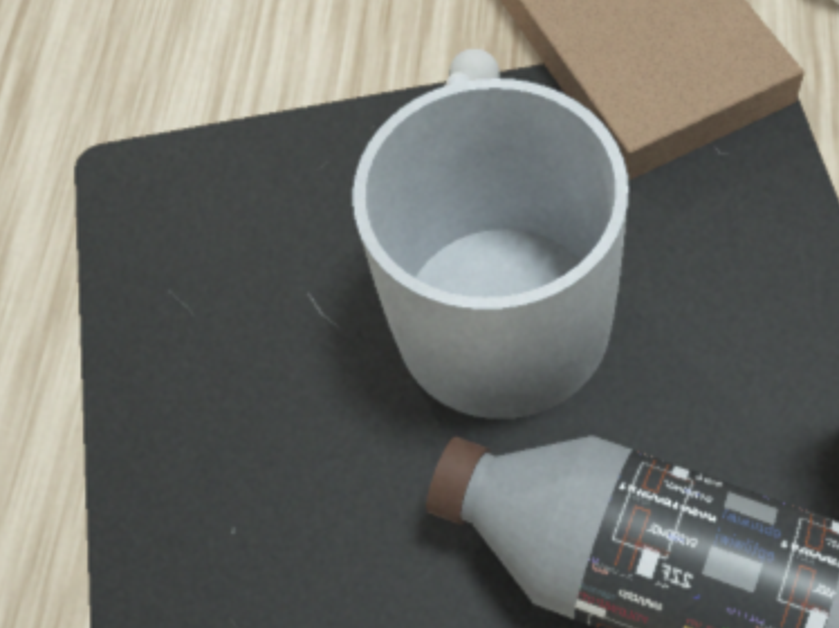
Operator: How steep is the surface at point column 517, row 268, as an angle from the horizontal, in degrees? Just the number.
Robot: 0
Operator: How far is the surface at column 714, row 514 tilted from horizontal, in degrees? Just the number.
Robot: 19
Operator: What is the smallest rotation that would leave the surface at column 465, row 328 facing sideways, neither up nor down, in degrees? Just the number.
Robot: 0
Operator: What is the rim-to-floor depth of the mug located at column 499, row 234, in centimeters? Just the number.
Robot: 10
